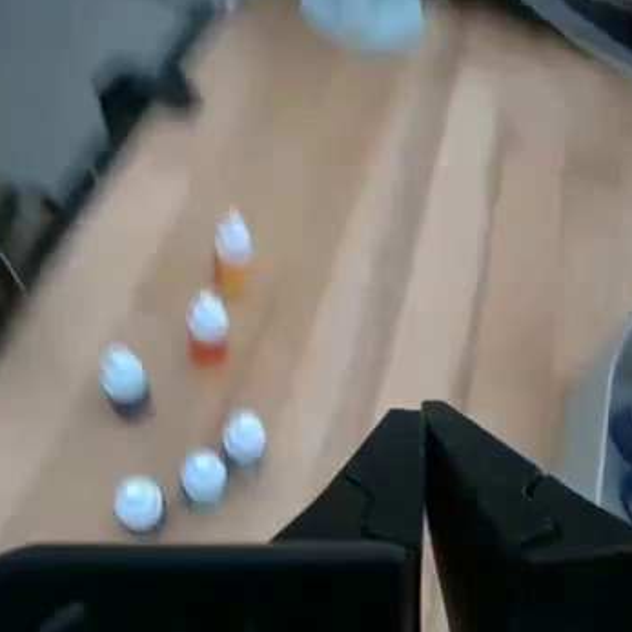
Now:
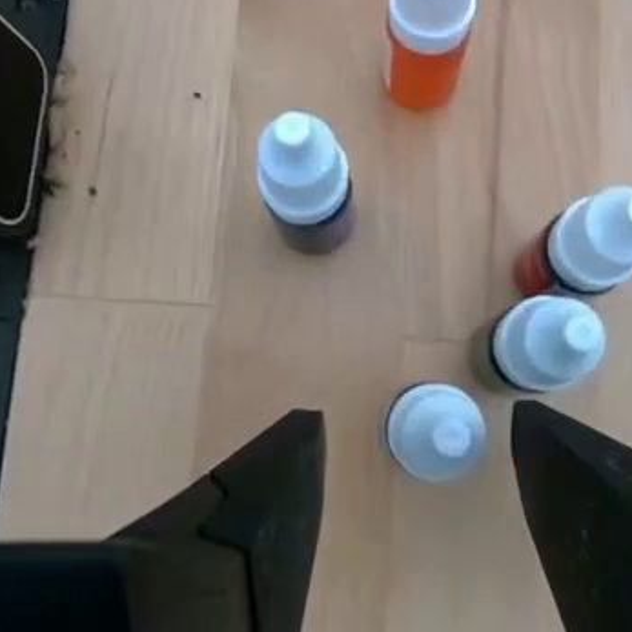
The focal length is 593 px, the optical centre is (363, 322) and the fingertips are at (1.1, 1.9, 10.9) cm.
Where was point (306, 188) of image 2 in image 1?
[124, 387]
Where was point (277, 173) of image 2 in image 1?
[111, 378]
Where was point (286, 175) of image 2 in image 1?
[115, 379]
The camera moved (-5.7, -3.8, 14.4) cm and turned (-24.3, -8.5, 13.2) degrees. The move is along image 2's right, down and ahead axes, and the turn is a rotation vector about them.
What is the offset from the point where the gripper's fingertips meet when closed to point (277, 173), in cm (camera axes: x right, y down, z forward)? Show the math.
Match in image 1: (111, 378)
Lens distortion: small
Without the rotation = (111, 378) rotated by (24.3, 8.5, -13.2) degrees = (193, 171)
Parallax in x = 193 - 277 = -84 px
Pixels from centre = 193 - 363 = -170 px
Depth = (focal length * move right - pixels from centre * move ahead) / parallax = (593 * (-5.7) - (-170) * 14.4) / (-84) = (-3380.1 - (-2448)) / (-84) = -932.1 / (-84) = 11.1 cm
Right of the camera = (x - centre x) * depth / focal length = (277 - 363) * 11.1 / 593 = -1.6 cm
Down from the camera = (y - centre y) * depth / focal length = (173 - 322) * 11.1 / 593 = -2.8 cm
Offset = (right, down, depth) - fingertips = (-1.6, -2.8, 11.1) - (1.1, 1.9, 10.9) = (-2.7, -4.7, 0.2) cm
If I closed now, would that point be between the fingertips? no
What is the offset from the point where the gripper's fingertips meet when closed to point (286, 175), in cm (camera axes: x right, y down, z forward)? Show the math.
Match in image 1: (115, 379)
Lens distortion: small
Without the rotation = (115, 379) rotated by (24.3, 8.5, -13.2) degrees = (197, 171)
Parallax in x = 197 - 286 = -89 px
Pixels from centre = 197 - 363 = -166 px
Depth = (focal length * move right - pixels from centre * move ahead) / parallax = (593 * (-5.7) - (-166) * 14.4) / (-89) = (-3380.1 - (-2390.4)) / (-89) = -989.7 / (-89) = 11.1 cm
Right of the camera = (x - centre x) * depth / focal length = (286 - 363) * 11.1 / 593 = -1.4 cm
Down from the camera = (y - centre y) * depth / focal length = (175 - 322) * 11.1 / 593 = -2.8 cm
Offset = (right, down, depth) - fingertips = (-1.4, -2.8, 11.1) - (1.1, 1.9, 10.9) = (-2.5, -4.7, 0.2) cm
If I closed now, would that point be between the fingertips? no
